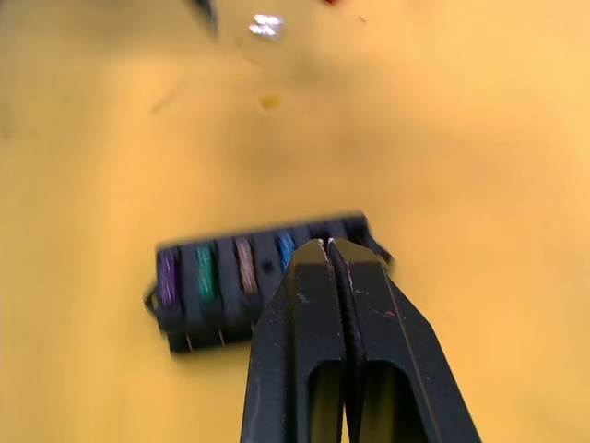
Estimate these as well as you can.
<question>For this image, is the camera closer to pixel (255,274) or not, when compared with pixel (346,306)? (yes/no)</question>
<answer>No</answer>
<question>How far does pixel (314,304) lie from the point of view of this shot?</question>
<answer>6.5 cm</answer>
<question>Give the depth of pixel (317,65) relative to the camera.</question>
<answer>21.9 cm</answer>
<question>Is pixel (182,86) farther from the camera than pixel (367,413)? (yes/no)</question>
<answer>Yes</answer>
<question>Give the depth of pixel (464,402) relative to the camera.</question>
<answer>5.6 cm</answer>
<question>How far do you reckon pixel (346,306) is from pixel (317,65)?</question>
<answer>18.5 cm</answer>
